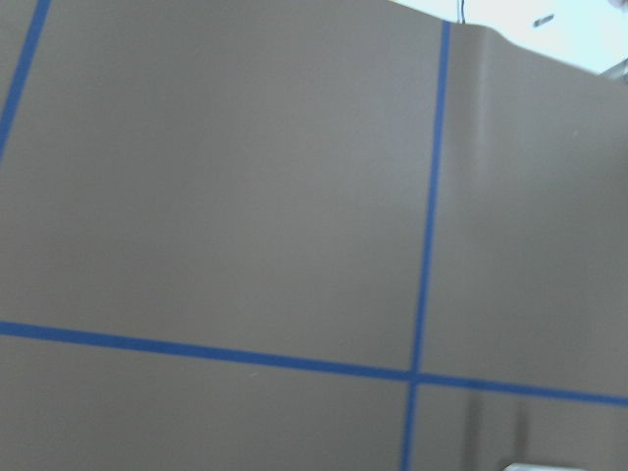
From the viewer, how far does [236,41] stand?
45.2cm

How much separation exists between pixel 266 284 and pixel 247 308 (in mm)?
29

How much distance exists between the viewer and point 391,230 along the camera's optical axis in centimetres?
48.8

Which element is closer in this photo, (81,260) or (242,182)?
(81,260)

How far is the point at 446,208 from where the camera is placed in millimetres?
522

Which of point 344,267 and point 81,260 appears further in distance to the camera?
point 344,267

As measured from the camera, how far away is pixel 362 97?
1.638ft

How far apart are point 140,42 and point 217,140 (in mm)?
110

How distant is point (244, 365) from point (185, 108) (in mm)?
241

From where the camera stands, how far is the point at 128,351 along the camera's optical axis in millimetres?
372

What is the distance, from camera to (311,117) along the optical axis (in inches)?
18.56

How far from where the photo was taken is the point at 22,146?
364 mm

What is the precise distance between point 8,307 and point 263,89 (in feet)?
0.958

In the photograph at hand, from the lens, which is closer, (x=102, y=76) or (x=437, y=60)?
(x=102, y=76)

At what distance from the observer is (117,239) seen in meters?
0.382

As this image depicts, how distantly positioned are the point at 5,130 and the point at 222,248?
0.642 feet

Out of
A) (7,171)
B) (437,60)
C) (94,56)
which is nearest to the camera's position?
(7,171)

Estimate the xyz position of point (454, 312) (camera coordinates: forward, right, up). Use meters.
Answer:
(0.505, 0.155, -0.082)

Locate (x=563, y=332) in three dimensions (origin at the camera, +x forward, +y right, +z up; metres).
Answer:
(0.564, 0.308, -0.116)

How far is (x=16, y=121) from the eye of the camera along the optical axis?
14.38 inches

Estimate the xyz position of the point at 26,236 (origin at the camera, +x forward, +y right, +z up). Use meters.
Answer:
(0.356, -0.225, 0.001)

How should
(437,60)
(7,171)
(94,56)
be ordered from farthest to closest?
(437,60), (94,56), (7,171)

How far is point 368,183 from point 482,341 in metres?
0.220
